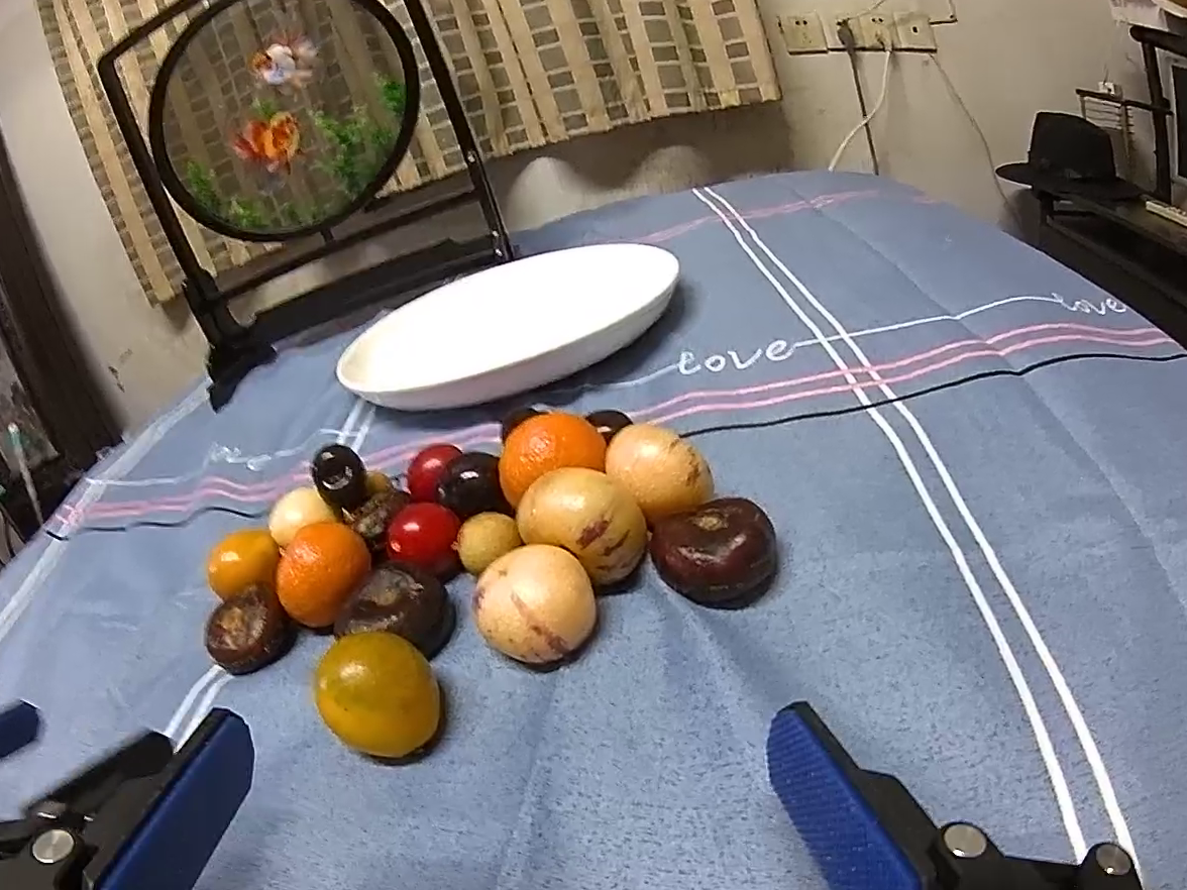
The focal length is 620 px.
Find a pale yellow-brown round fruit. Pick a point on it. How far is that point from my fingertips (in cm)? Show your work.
Where the fingertips would meet: at (519, 704), depth ≈ 12.9 cm
Pale yellow-brown round fruit: at (534, 596), depth ≈ 19.0 cm
Forward = object depth - fingertip depth = 19.0 - 12.9 = 6.1 cm
Right of the fingertips ≈ 0.5 cm
Down from the fingertips ≈ -1.7 cm
Total distance = √(forward² + right² + down²) = √(6.1² + 0.5² + (-1.7)²) = 6.4 cm
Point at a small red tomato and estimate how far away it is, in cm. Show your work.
Location: (422, 533)
Edge pixels: (387, 537), (455, 540)
Size in pixels = √((455 - 387)² + (540 - 537)²) = 68 px
Real size ≈ 2.8 cm
Distance from the camera = focal length · real size / size in pixels = 620 · 2.8 / 68 = 25.5 cm
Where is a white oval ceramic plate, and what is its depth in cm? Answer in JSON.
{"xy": [512, 328], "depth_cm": 45.3}
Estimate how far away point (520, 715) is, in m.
0.187
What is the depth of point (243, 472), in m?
0.415
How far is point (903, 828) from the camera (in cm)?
6.5
